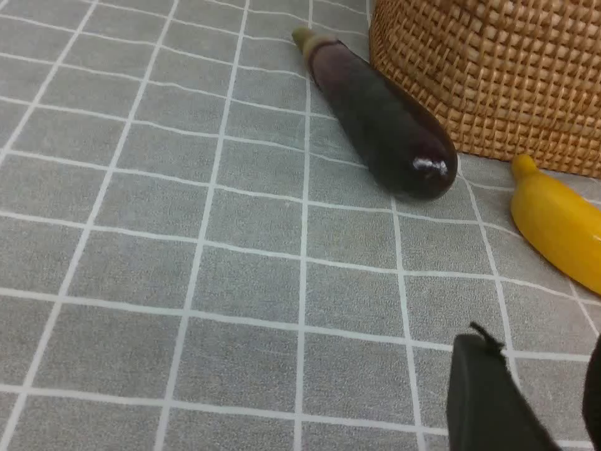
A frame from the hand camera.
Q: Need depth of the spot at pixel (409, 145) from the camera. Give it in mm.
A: 287 mm.
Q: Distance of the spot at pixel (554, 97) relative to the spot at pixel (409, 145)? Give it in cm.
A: 9.8 cm.
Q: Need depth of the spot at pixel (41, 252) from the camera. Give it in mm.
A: 240 mm.
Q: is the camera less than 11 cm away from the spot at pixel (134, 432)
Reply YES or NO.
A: NO.
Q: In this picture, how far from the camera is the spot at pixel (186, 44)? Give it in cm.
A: 39.0 cm.
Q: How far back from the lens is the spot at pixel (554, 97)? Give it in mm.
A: 317 mm.
